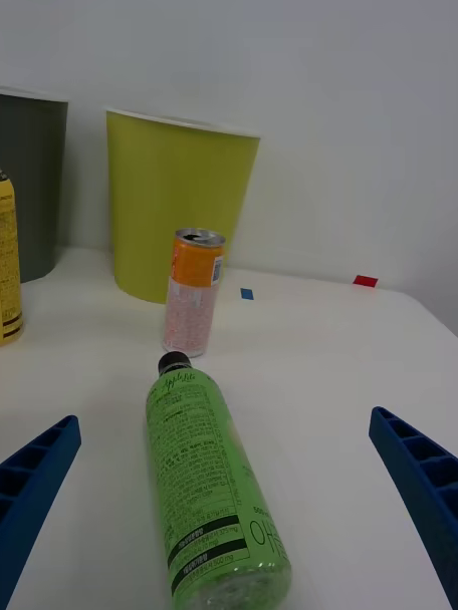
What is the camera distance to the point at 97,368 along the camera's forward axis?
1.296ft

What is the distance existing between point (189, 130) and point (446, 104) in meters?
0.43

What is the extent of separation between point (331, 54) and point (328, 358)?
0.43 m

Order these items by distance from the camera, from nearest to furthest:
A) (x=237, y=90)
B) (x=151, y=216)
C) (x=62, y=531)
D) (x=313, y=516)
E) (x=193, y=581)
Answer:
(x=193, y=581) < (x=62, y=531) < (x=313, y=516) < (x=151, y=216) < (x=237, y=90)

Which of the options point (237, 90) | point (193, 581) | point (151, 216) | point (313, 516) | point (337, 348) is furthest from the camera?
point (237, 90)

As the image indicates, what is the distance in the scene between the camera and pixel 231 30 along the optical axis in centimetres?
53.9

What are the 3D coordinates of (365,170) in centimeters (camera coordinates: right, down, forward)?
(22.1, -22.0, 64.2)

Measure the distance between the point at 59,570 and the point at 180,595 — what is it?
85 mm

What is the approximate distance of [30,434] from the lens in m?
0.31

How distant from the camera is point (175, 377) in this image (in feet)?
1.00

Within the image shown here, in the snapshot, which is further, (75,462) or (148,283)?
(148,283)

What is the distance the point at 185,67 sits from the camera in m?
0.56

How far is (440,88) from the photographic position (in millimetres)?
588

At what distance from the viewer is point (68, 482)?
0.909 ft

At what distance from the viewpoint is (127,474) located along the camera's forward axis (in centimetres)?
29.2

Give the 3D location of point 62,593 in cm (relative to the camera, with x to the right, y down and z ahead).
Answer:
(-9.3, 16.2, 21.6)

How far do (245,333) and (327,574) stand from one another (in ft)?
0.97

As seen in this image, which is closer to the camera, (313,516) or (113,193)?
(313,516)

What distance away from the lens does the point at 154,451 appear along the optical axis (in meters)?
0.27

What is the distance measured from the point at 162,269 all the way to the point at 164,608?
37.1 centimetres

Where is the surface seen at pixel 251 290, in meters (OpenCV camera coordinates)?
(0.036, -0.023, 0.636)

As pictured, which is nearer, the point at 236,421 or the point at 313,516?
the point at 313,516

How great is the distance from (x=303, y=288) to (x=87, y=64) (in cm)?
46.9
